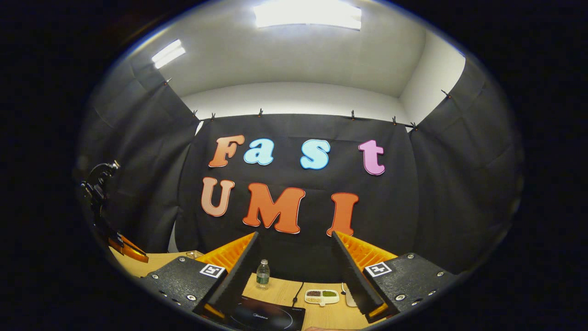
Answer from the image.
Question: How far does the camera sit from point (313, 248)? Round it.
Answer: 72cm

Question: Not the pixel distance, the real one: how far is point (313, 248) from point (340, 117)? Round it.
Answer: 102cm

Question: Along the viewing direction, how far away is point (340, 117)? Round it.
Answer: 101cm

